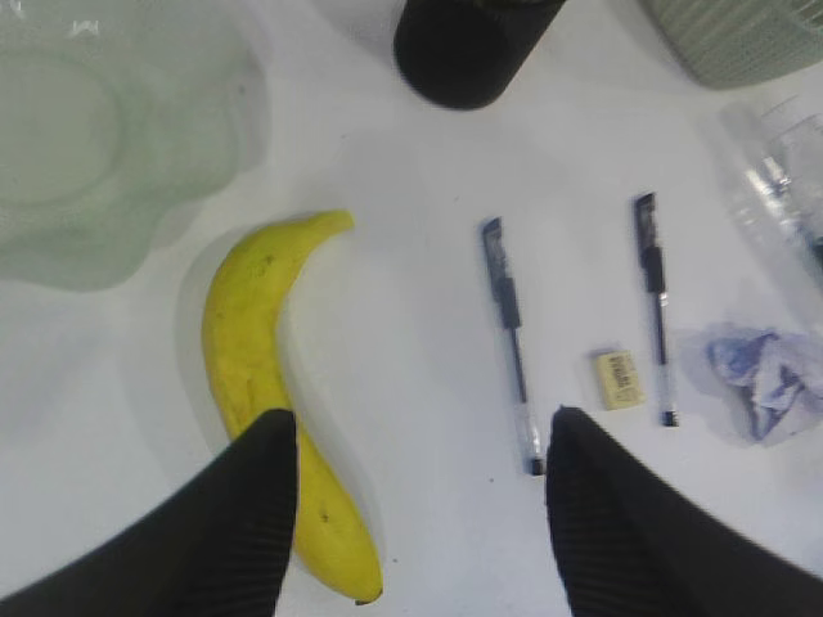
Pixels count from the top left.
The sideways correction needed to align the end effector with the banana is 0.076 m left.
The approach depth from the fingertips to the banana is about 0.181 m.
